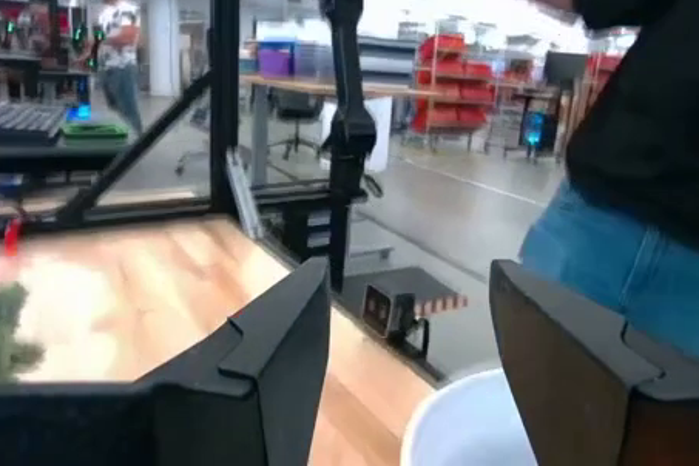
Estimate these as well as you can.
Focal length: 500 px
<question>Where do I need to move, side to side and up and down, to be pointing at the white bucket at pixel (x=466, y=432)? Give it in cm.</question>
<answer>right by 3.7, down by 13.2</answer>
<question>Distance the end effector must still advance to draw level with the white bucket? Give it in cm. Number only.</question>
<answer>8.6</answer>
